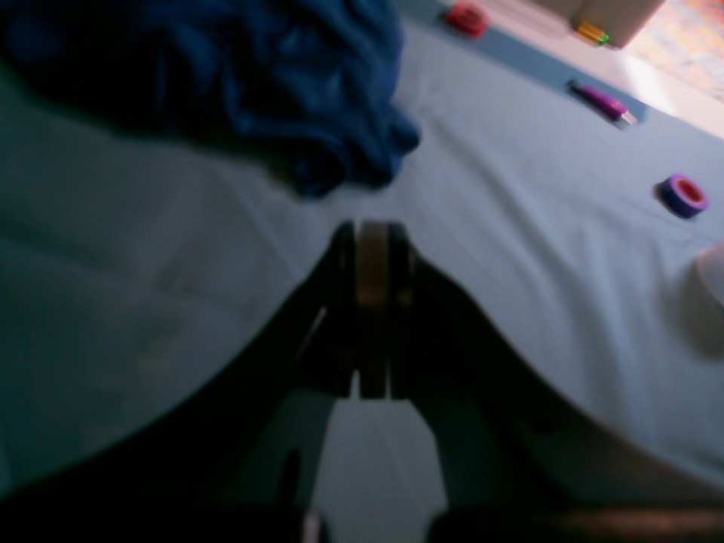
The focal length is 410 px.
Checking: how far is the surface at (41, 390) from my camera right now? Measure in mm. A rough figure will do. 183
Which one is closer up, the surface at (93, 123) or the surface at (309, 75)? surface at (93, 123)
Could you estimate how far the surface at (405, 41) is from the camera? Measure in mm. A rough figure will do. 408
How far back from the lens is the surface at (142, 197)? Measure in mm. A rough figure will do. 240
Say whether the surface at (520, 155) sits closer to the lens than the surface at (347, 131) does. no
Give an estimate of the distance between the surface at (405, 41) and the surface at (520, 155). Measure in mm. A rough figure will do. 162
